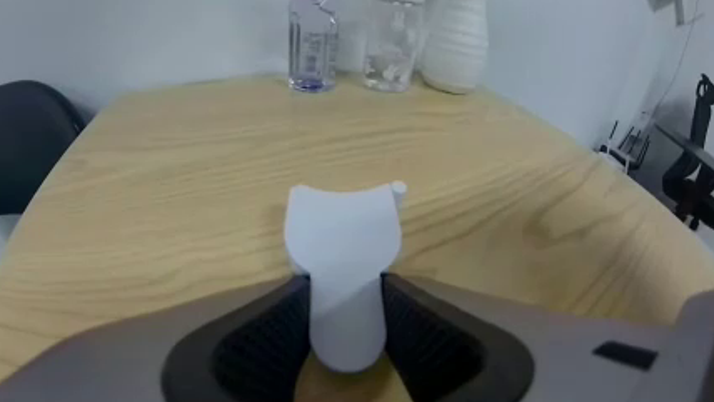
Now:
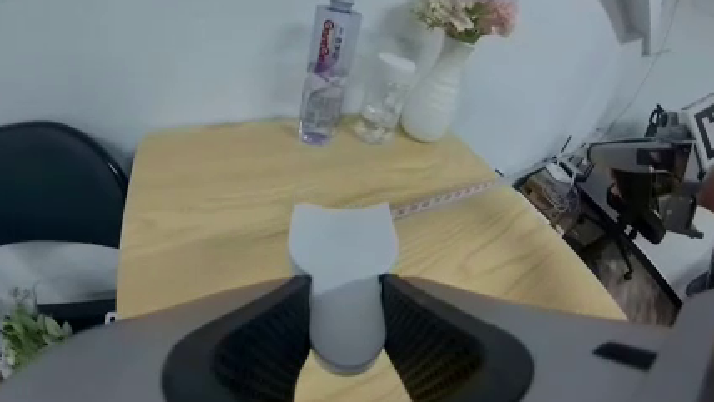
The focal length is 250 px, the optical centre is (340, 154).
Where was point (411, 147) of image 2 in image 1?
[435, 97]
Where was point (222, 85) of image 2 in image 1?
[200, 33]
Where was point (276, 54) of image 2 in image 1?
out of view
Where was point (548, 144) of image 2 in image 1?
[594, 128]
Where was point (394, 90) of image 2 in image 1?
[403, 13]
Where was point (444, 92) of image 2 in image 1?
[468, 21]
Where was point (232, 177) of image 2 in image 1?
[194, 121]
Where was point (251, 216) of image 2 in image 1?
[199, 155]
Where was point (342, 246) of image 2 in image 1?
moved
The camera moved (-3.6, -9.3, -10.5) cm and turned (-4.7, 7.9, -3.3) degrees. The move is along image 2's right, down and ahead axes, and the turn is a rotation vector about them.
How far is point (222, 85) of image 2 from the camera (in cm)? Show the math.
Match in image 1: (200, 33)
Lens distortion: too large to triangulate
Depth by eye ≈ 35.8 cm
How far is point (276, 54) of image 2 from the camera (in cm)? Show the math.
Match in image 1: out of view, so can't triangulate
Depth by eye ≈ 36.5 cm
